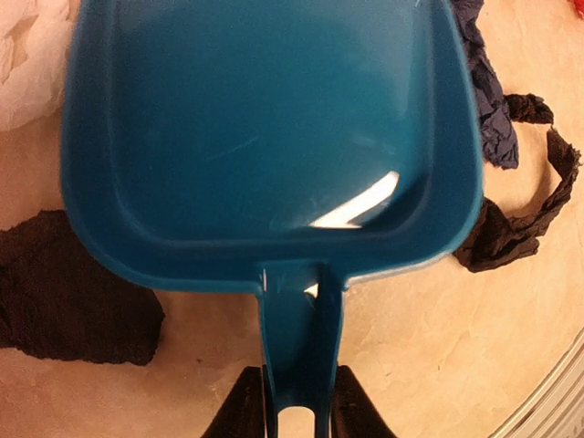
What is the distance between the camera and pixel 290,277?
roughly 8.0 centimetres
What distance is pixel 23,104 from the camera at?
roughly 8.1 centimetres
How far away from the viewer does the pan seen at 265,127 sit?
roughly 10.0 centimetres
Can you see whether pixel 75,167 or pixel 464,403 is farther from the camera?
pixel 464,403
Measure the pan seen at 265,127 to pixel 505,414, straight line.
roughly 20.2 centimetres
